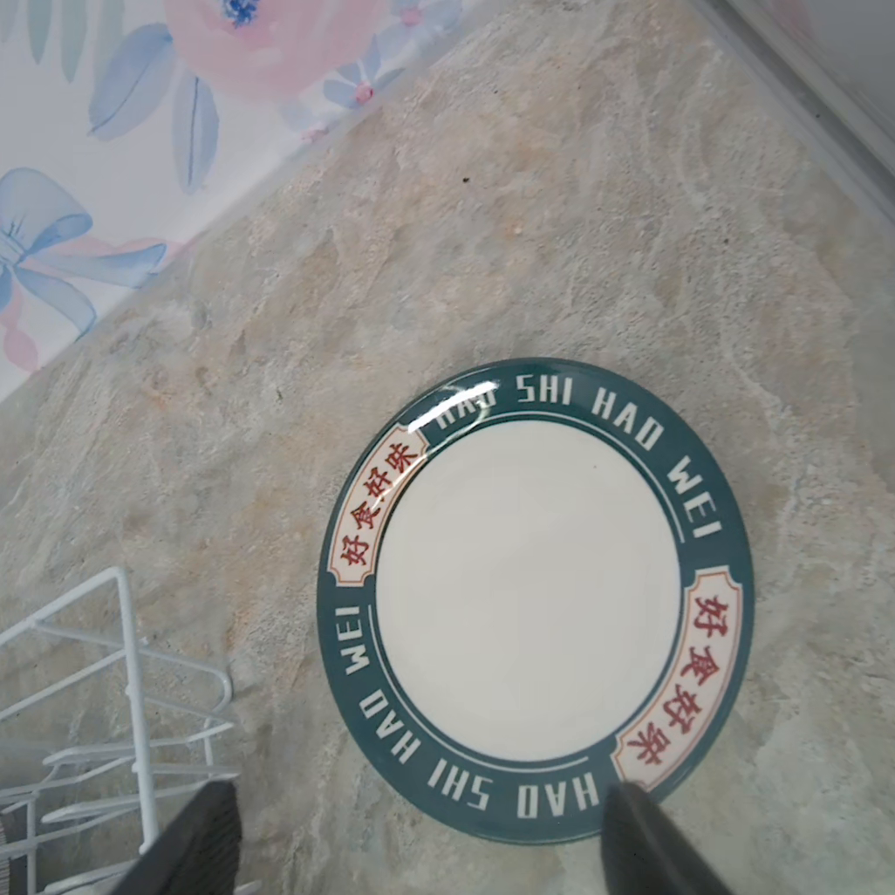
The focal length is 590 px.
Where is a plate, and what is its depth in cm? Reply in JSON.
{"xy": [536, 579], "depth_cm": 27.7}
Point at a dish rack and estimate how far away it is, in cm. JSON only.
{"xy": [19, 761], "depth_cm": 41.0}
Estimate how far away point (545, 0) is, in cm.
37.2
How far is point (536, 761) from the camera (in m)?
0.251
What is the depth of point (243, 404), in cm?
40.2
